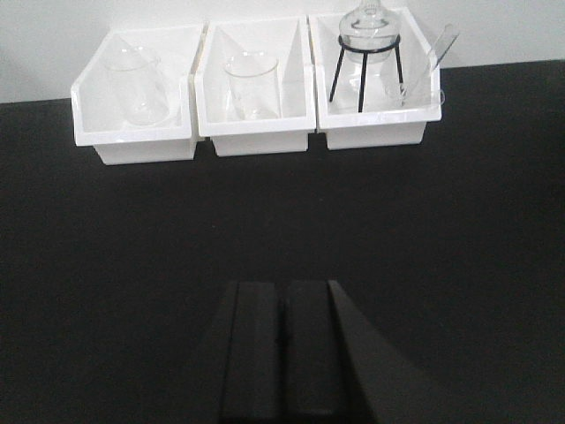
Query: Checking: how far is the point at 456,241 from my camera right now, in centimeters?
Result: 47.6
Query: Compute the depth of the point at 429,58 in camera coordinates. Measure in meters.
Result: 0.551
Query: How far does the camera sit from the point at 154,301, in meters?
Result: 0.452
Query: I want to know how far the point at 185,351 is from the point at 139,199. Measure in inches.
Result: 9.2
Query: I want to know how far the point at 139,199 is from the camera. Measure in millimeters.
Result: 568
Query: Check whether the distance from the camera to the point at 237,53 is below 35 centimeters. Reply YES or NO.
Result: NO
